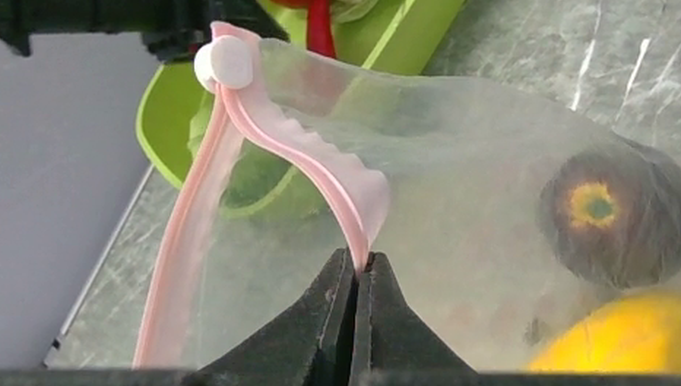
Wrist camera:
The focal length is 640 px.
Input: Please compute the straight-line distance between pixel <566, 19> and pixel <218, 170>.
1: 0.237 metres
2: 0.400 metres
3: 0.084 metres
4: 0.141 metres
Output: 2
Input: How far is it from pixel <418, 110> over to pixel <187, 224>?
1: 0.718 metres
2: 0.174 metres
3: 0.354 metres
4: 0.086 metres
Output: 4
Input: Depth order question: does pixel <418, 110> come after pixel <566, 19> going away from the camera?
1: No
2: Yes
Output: 1
